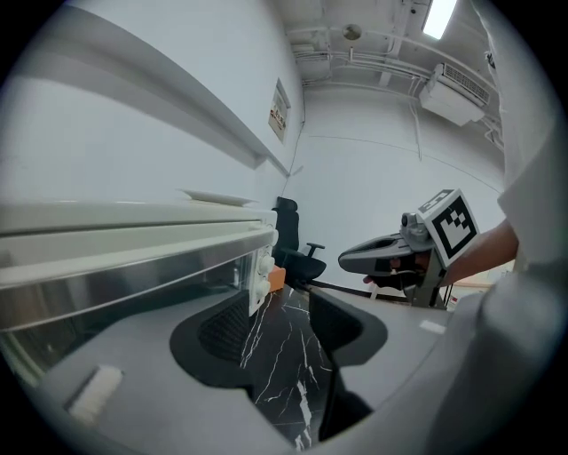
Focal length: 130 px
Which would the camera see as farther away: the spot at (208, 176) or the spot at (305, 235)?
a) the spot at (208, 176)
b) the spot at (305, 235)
b
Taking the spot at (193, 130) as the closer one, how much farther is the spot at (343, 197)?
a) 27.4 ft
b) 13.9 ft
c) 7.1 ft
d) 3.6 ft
d
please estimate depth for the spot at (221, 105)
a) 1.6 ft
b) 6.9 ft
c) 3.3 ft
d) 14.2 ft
a
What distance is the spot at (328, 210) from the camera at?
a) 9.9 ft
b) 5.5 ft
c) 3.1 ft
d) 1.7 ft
b
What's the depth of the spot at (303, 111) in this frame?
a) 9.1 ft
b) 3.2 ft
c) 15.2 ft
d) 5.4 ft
d
